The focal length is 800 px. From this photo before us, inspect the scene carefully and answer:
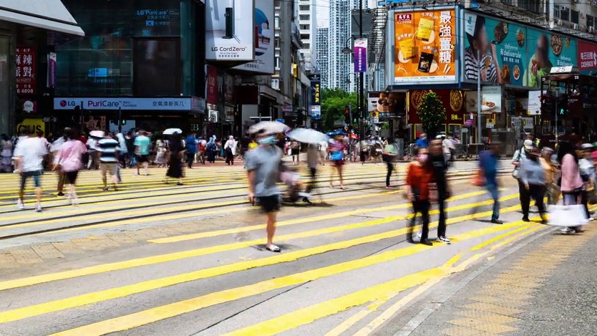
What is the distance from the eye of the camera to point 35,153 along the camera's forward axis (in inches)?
652

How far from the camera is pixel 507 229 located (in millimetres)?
15977

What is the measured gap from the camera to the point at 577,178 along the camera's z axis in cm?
1589

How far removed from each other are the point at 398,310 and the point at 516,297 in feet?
4.84

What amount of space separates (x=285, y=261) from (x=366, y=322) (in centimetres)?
365

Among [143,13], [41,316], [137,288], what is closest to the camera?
[41,316]

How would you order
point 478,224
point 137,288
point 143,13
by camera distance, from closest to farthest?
1. point 137,288
2. point 478,224
3. point 143,13

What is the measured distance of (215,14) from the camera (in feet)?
182

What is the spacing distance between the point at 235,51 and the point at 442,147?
43.9 meters

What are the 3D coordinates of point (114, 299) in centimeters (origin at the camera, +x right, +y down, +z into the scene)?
(-190, 137, 822)

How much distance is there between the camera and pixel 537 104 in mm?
52147

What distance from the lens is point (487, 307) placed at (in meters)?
8.13

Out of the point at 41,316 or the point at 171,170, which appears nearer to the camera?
the point at 41,316

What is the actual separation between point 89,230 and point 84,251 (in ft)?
6.86

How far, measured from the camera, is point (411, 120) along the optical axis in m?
58.0

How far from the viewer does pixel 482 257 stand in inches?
474

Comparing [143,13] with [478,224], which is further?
[143,13]

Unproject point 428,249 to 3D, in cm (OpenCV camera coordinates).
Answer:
(204, 129, 1277)

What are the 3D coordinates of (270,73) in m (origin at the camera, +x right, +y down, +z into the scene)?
(-2.23, -7.61, 64.60)

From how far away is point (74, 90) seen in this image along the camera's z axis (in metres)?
52.1

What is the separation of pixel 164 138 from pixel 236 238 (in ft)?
93.6

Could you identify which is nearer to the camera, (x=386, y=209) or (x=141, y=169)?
(x=386, y=209)

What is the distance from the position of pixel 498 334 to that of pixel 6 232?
28.8 feet
